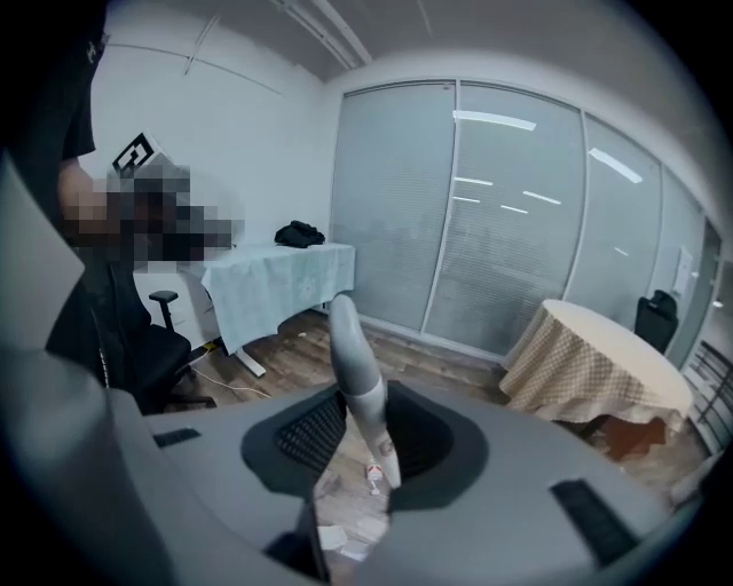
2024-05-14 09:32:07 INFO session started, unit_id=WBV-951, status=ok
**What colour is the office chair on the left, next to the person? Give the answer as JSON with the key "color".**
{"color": "black"}

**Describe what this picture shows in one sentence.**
A wide-angle view over a grey gripper shows a room with two cloth-covered tables, an office chair, a partly visible person on the left and a wall of glass panels.

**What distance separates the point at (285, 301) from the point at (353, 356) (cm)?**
107.0 centimeters

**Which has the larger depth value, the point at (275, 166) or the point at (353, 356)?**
The point at (275, 166)

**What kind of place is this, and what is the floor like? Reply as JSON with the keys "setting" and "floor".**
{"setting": "office-like room", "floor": "wood-look planks"}

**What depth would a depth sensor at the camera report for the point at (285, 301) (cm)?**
102.3 centimeters

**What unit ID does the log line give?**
The unit ID is WBV-951.

